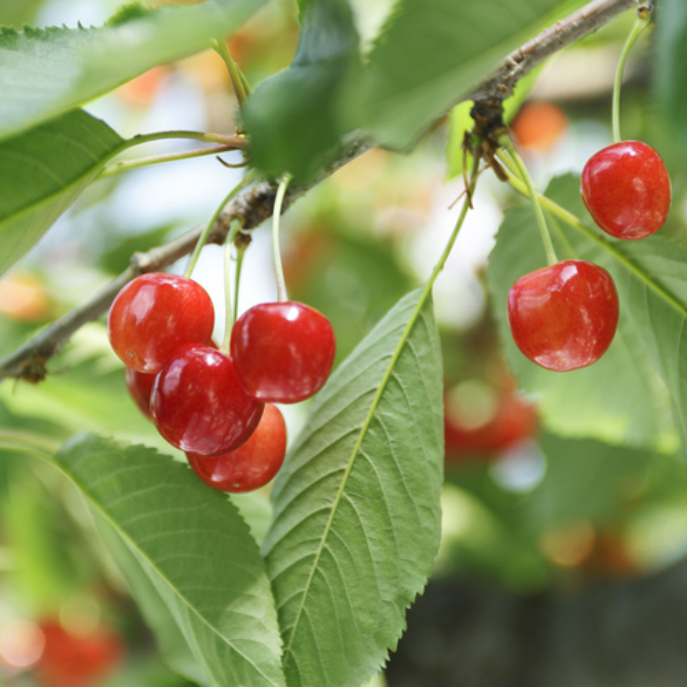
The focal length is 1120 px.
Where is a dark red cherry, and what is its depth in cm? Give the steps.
Location: (564, 315)
Endpoints: (520, 348), (610, 278)
Span in the image = √((610 - 520)² + (348 - 278)²) = 114 px
Physical span ≈ 2.3 cm
Depth = focal length · physical span / span in the image = 1120 · 2.3 / 114 = 22.6 cm
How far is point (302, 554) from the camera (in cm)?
23.6
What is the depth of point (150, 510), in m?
0.25
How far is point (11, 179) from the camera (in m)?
0.22
